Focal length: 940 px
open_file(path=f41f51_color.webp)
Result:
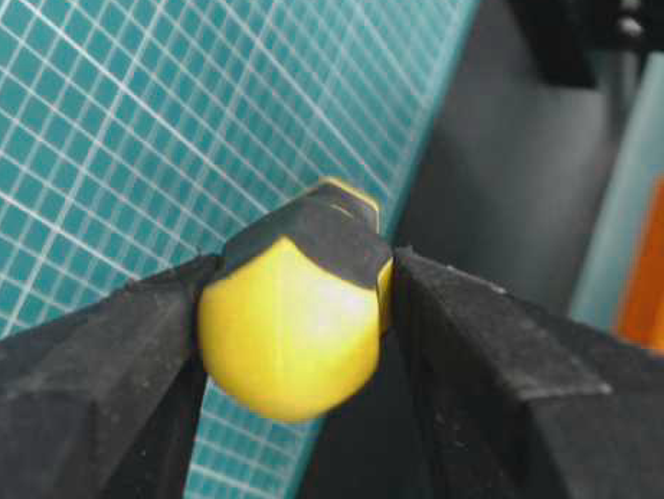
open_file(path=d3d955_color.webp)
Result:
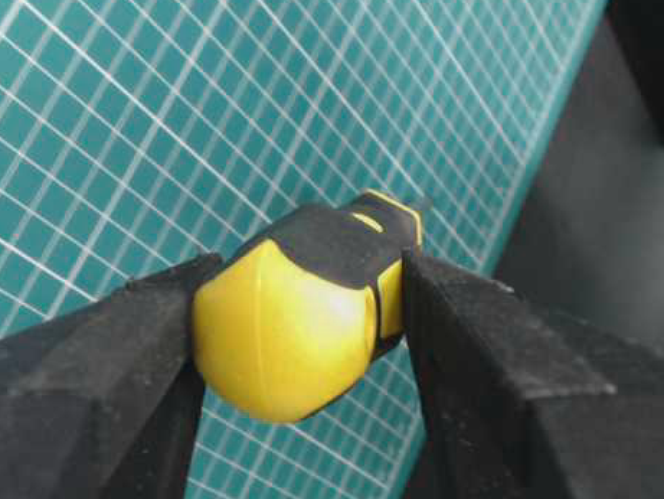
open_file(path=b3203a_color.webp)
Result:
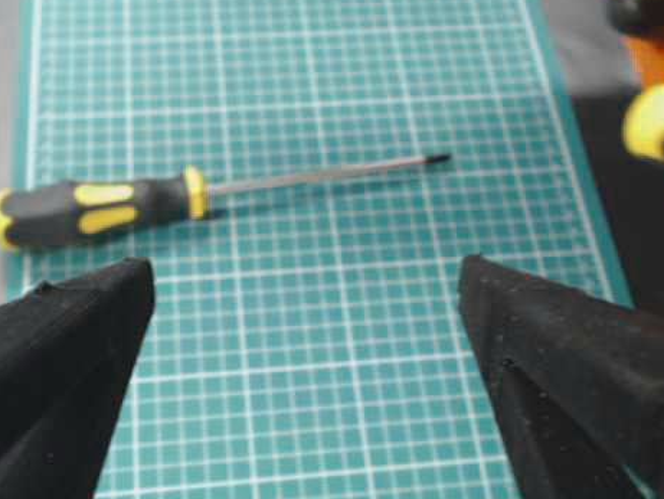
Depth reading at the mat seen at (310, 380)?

16.2 inches

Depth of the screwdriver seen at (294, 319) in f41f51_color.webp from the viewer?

5.4 inches

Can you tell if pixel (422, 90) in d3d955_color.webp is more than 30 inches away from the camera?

no

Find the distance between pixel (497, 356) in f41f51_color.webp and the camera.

4.1 inches

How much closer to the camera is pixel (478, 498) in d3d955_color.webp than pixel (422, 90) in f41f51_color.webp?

12.7 inches

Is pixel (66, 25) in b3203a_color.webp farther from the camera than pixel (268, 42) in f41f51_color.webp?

yes

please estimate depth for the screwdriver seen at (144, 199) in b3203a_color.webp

16.3 inches

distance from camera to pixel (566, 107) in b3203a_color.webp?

19.6 inches

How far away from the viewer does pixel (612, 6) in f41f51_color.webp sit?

21.3 inches

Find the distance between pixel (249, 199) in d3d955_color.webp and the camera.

10.7 inches

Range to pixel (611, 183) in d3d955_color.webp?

17.9 inches

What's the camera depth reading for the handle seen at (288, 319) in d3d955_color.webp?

5.4 inches

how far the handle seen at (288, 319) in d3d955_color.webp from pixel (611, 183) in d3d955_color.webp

13.8 inches

